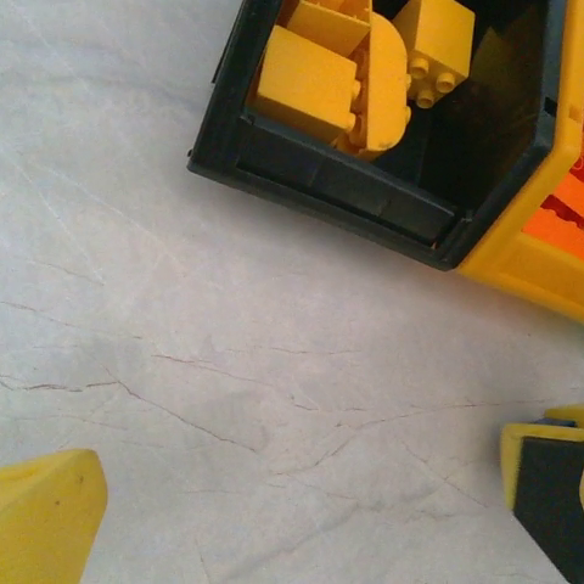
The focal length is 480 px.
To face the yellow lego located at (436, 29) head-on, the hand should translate 0.05 metres to the right and 0.09 metres up.
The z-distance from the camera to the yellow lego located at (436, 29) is 0.22 metres.
